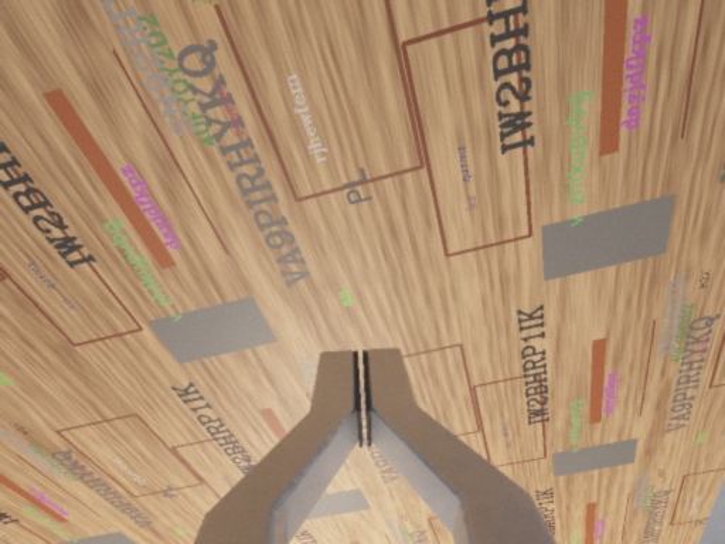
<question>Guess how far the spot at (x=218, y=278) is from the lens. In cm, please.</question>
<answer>Roughly 26 centimetres.</answer>
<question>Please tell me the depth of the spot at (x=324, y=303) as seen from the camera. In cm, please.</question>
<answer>Depth: 28 centimetres.</answer>
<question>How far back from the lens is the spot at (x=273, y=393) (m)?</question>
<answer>Around 0.32 metres.</answer>
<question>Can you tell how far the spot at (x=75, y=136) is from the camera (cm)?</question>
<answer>21 centimetres from the camera.</answer>
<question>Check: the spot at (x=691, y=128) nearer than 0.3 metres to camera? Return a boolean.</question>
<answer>true</answer>
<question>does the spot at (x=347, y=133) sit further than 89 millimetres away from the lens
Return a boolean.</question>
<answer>true</answer>
